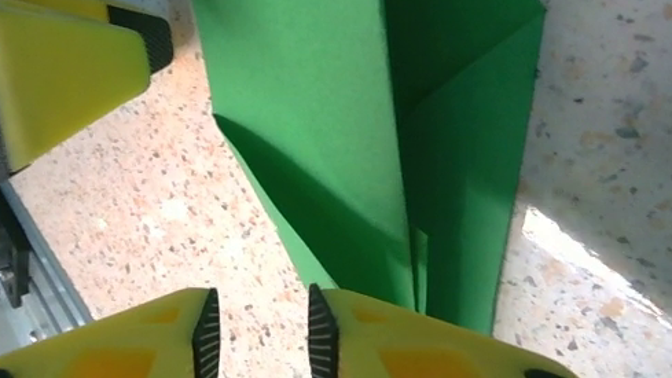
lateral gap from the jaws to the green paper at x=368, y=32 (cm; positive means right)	2.0
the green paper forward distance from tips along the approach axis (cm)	3.3
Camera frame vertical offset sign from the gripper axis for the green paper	up
